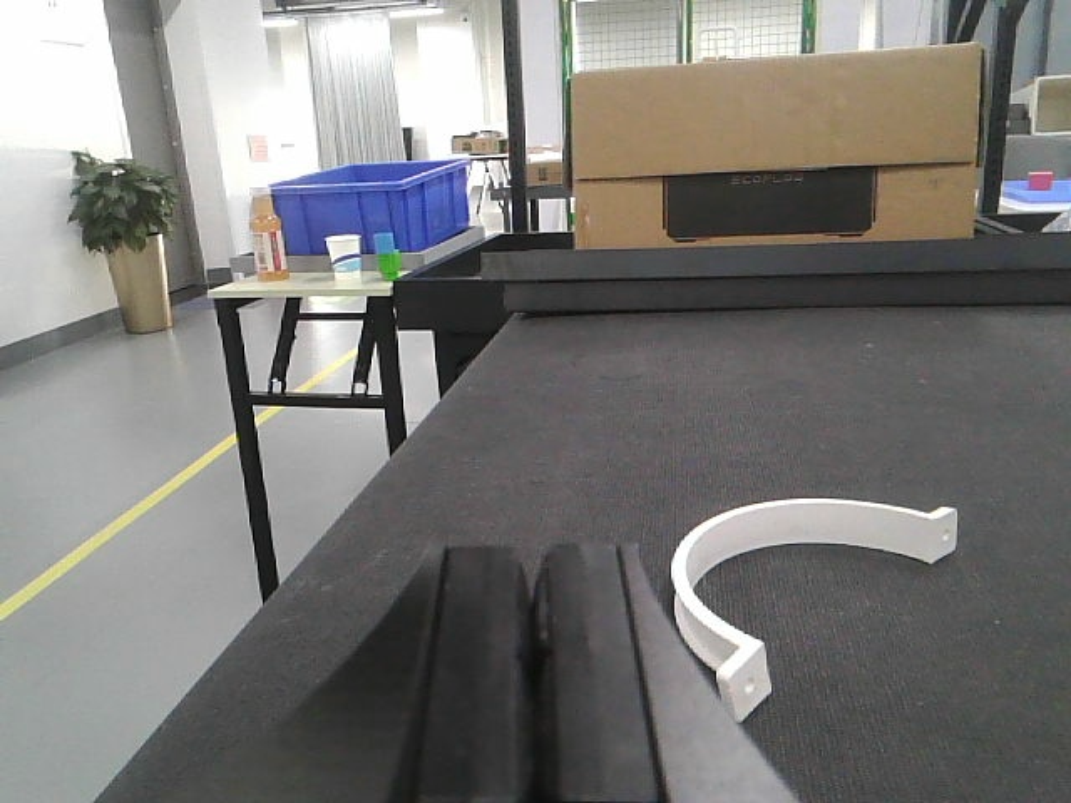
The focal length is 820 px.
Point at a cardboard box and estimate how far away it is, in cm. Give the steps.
Position in the image: (797, 149)
Endpoints: (572, 152), (977, 140)
Span in pixels = sqrt((977 - 572)^2 + (152 - 140)^2) = 405 px
Physical span ≈ 48.8 cm
Distance from the camera = focal length * physical span / span in pixels = 820 * 48.8 / 405 = 98.8 cm
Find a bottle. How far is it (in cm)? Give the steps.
Position in the image: (270, 251)
Endpoints: (258, 187), (273, 280)
Span in pixels = sqrt((273 - 258)^2 + (280 - 187)^2) = 94 px
Physical span ≈ 20.2 cm
Distance from the camera = focal length * physical span / span in pixels = 820 * 20.2 / 94 = 176.2 cm
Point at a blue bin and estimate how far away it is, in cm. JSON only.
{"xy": [410, 199], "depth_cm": 196.4}
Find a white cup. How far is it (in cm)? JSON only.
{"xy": [343, 246], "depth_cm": 185.7}
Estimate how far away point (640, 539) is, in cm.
49.4
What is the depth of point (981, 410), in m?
0.666
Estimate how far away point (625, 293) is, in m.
1.099
